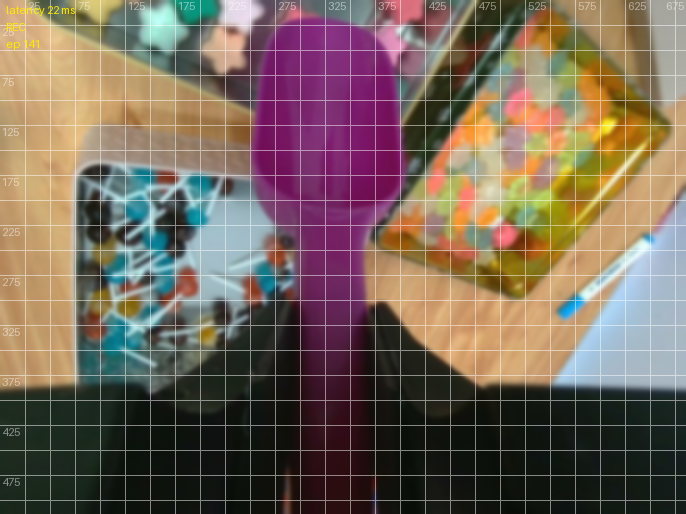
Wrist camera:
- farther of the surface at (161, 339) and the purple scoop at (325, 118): The surface at (161, 339)
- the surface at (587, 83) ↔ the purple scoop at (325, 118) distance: 30 cm
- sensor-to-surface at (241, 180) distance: 29 cm
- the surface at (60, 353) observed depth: 33 cm
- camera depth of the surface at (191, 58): 24 cm
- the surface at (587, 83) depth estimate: 33 cm
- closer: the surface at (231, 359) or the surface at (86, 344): The surface at (231, 359)
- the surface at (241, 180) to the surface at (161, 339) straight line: 14 cm
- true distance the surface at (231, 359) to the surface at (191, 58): 20 cm
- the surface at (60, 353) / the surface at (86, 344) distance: 4 cm
